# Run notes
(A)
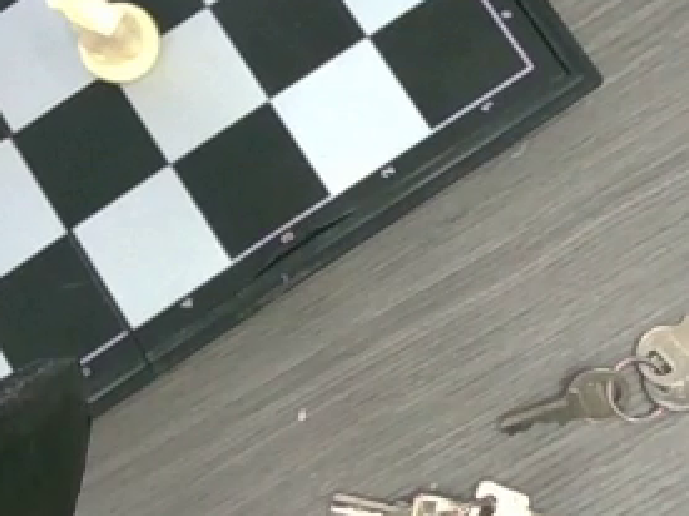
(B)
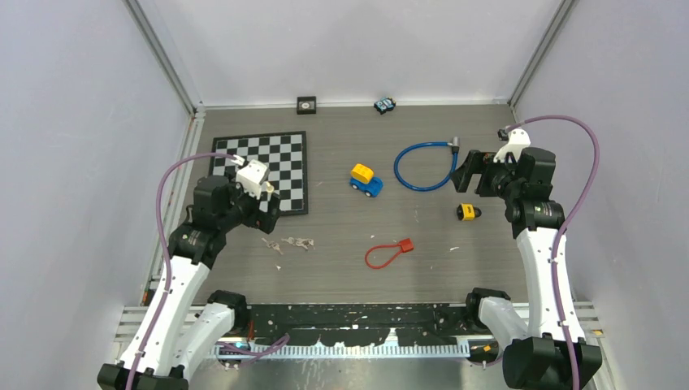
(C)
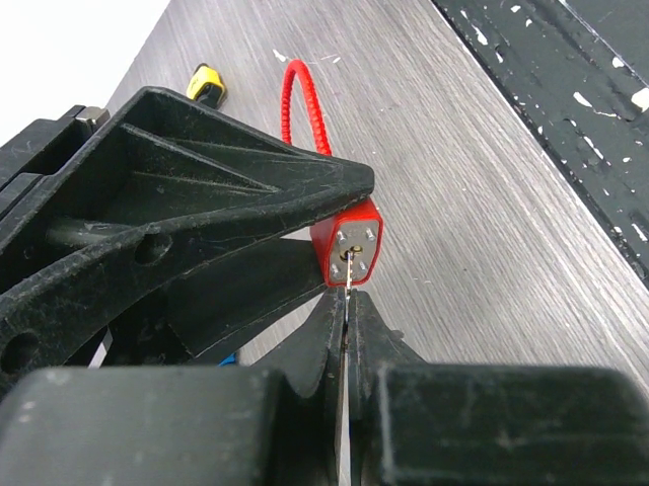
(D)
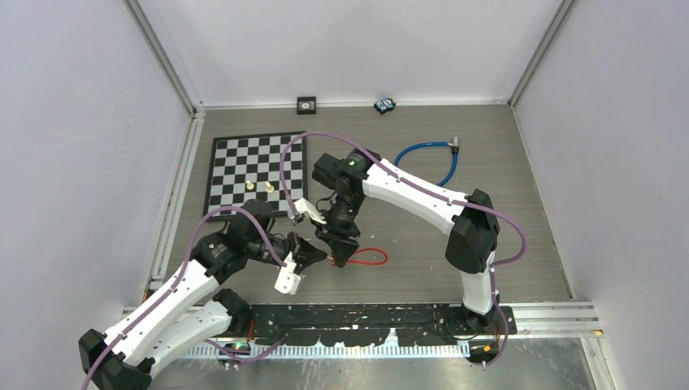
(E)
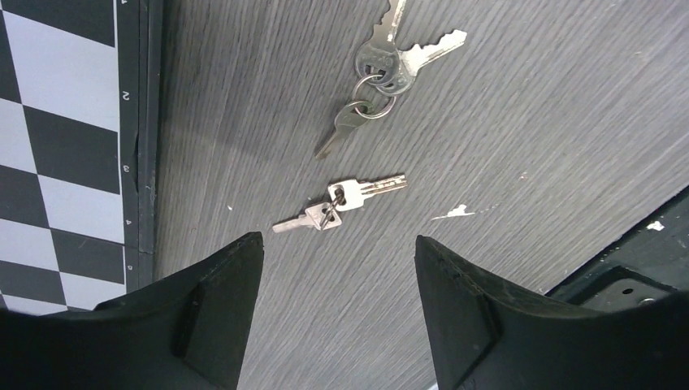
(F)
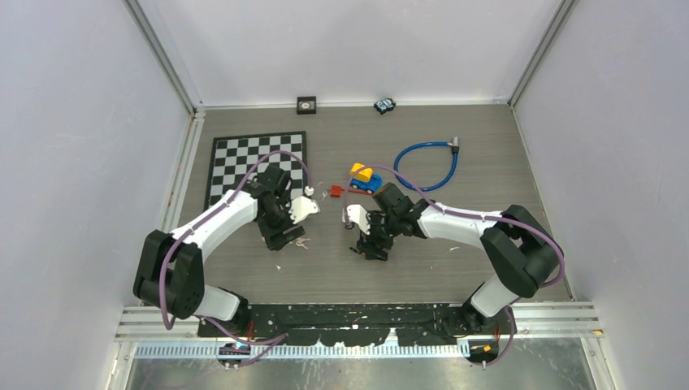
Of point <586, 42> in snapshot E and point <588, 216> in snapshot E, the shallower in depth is point <586, 42> in snapshot E.
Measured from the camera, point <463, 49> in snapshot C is 33 cm away.
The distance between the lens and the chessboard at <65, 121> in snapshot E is 14 cm.
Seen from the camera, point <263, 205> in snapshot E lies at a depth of 20 cm.
